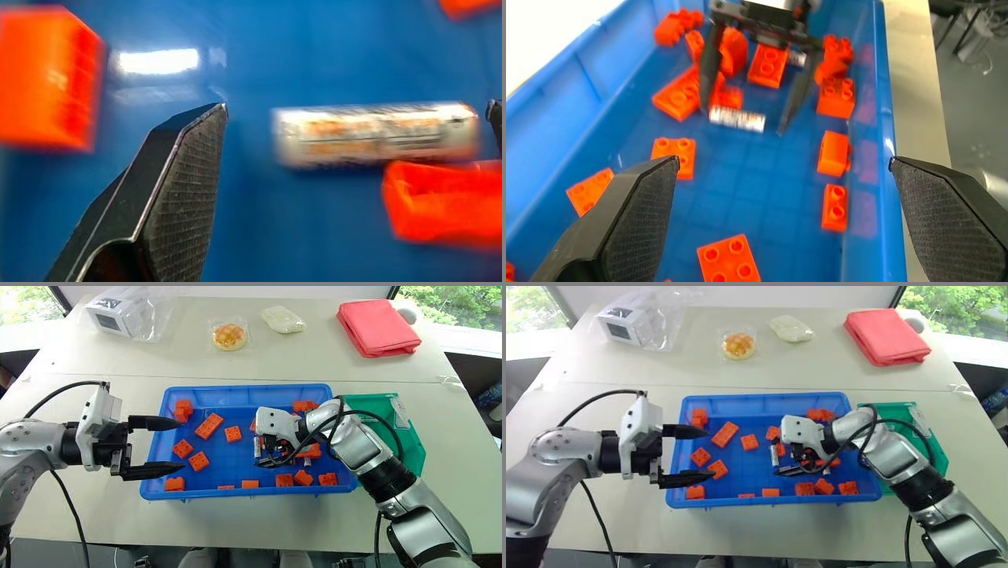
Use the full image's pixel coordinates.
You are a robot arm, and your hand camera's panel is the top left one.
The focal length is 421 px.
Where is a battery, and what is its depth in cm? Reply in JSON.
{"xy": [376, 133], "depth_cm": 10.6}
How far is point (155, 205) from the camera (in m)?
0.062
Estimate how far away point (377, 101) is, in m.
0.119
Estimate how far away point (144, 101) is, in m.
0.118
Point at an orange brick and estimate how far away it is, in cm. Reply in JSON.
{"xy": [445, 200], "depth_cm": 10.3}
